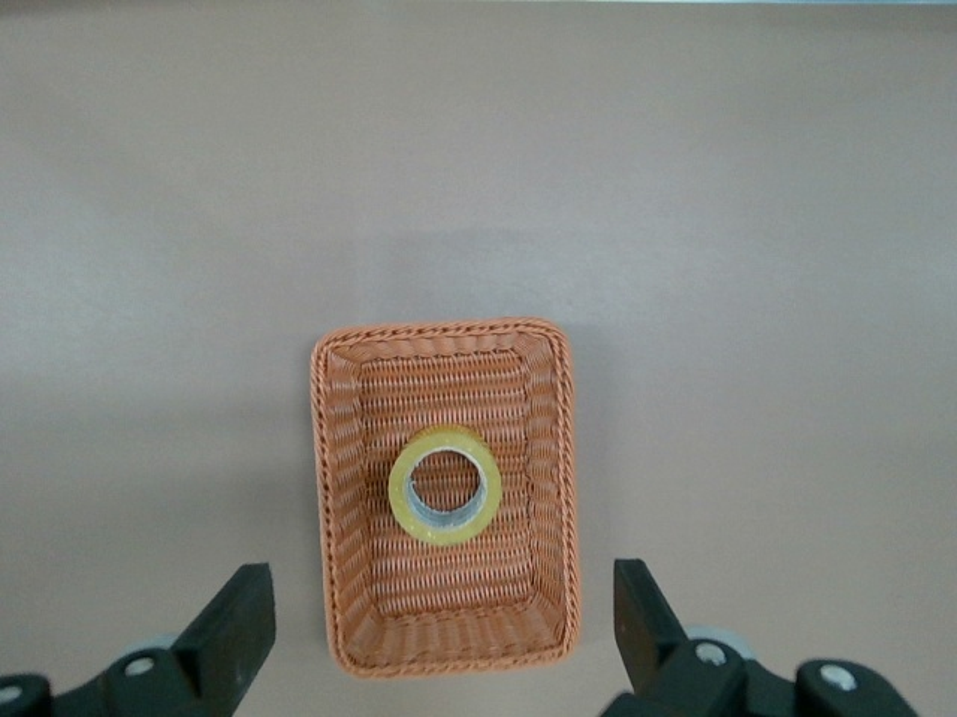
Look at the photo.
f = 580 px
If the yellow-orange woven tray seen at (489, 601) and the tape were moved into a crowded drawer, which would need the smaller clear patch, the yellow-orange woven tray seen at (489, 601) or the tape?
[a] the tape
[b] the yellow-orange woven tray
Answer: a
Is the statement that the yellow-orange woven tray seen at (489, 601) outsizes the tape in real life untrue?
[a] yes
[b] no
Answer: b
